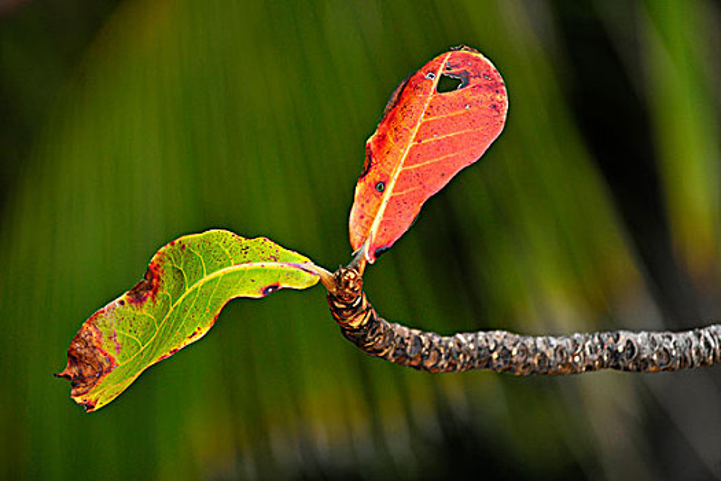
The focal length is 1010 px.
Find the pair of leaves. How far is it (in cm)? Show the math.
Location: (264, 265)
Endpoints: (70, 381), (503, 84)
Span in pixels = √((503 - 70)² + (381 - 84)²) = 525 px
Physical span ≈ 19.6 cm
Depth = focal length × physical span / span in pixels = 1010 × 19.6 / 525 = 37.7 cm
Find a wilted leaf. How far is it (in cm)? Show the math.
Location: (173, 308)
Endpoints: (63, 377), (278, 245)
Span in pixels = √((278 - 63)² + (377 - 245)²) = 252 px
Physical span ≈ 8.8 cm
Depth = focal length × physical span / span in pixels = 1010 × 8.8 / 252 = 35.3 cm
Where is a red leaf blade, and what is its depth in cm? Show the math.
Location: (426, 143)
Endpoints: (355, 248), (484, 58)
Span in pixels = √((484 - 355)² + (248 - 58)²) = 230 px
Physical span ≈ 9.8 cm
Depth = focal length × physical span / span in pixels = 1010 × 9.8 / 230 = 43.0 cm
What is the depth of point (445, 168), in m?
0.433
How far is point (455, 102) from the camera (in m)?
0.439
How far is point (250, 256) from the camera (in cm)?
37.2
